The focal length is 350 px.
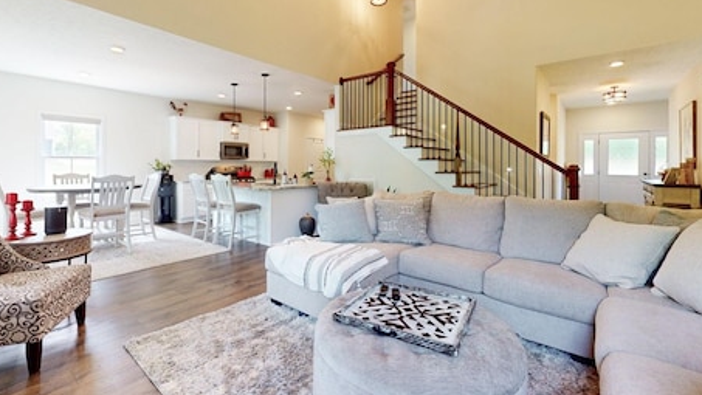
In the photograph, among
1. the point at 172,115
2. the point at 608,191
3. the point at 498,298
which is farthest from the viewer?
the point at 608,191

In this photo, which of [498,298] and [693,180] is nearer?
[498,298]

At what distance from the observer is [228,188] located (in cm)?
470

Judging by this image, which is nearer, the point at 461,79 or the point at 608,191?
the point at 461,79

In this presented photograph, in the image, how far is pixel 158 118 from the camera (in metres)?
6.47

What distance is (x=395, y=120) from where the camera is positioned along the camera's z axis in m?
5.98

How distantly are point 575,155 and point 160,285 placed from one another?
9.60m

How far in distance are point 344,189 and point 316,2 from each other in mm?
3058

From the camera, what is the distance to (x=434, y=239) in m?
3.24

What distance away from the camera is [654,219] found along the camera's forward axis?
8.10 ft

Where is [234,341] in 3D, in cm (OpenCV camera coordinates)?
(-78, 93, 233)

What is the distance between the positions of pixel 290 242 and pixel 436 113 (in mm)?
4190

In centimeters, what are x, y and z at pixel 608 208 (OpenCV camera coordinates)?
(187, 6, 275)

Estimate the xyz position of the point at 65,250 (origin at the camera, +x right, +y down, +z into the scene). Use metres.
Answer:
(-2.27, 0.41, 2.63)

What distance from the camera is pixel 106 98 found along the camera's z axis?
567 cm

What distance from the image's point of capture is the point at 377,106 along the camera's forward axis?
661 cm

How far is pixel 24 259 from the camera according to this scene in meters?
2.22

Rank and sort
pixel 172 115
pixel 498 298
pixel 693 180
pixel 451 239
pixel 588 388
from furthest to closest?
pixel 172 115 > pixel 693 180 > pixel 451 239 > pixel 498 298 > pixel 588 388

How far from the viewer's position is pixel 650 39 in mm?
4388

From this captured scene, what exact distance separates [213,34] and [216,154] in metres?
3.86

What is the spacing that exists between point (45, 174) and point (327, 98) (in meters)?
5.00

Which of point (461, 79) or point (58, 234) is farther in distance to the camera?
point (461, 79)

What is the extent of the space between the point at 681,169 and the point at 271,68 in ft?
19.5
